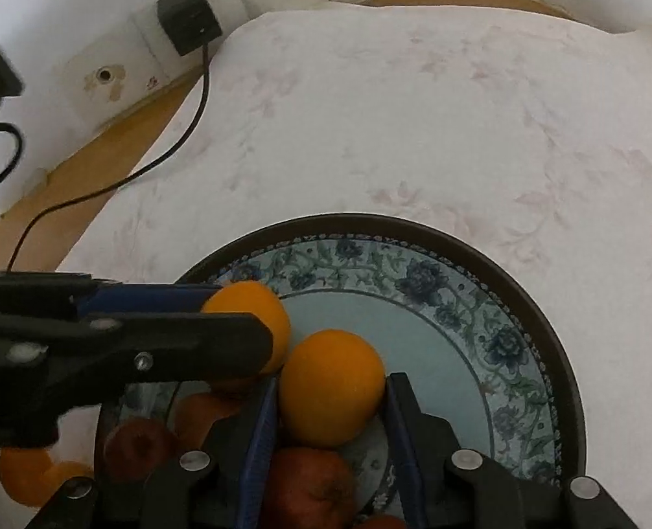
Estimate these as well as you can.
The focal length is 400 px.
Prompt: Looking at this photo, what's the depth of the surface at [104, 14]? In centimeters, please.
Response: 26.1 centimeters

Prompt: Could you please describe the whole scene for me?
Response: A black gripper with blue-lined fingers is positioned around an orange fruit above a round, dark-rimmed plate with a floral border. More orange and reddish fruits are nearby, and everything rests on a pale cloth with a faint pink flower pattern. At the top left, a black plug with a cable is attached to a white socket panel by the wall.

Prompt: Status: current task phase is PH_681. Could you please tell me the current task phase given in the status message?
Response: The current task phase is PH_681.

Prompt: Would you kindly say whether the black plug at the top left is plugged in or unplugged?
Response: Plugged in

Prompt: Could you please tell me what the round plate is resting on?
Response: A pale, flower-patterned tablecloth

